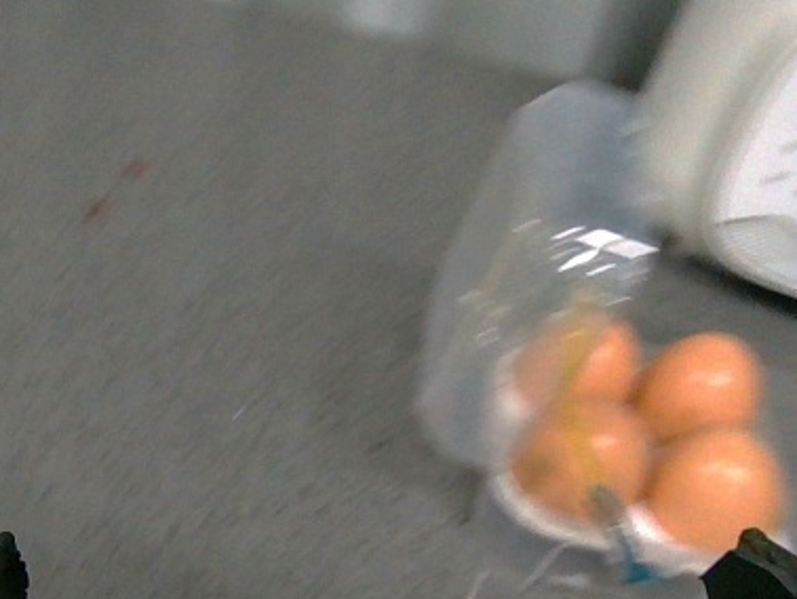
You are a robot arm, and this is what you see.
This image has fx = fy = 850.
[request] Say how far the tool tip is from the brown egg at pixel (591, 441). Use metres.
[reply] The brown egg at pixel (591, 441) is 0.175 m away.
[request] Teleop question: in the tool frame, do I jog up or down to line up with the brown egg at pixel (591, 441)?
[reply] In the gripper's own frame, pointing straight at the brown egg at pixel (591, 441) requires the gripper to move down.
